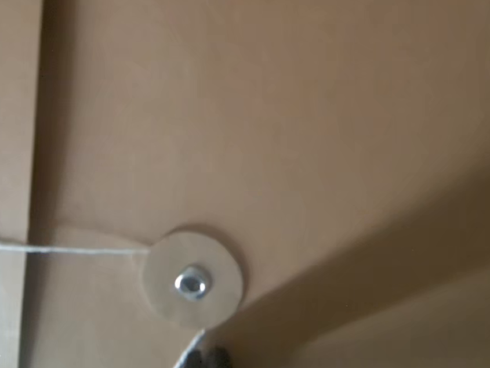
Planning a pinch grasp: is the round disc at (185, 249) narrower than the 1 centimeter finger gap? No
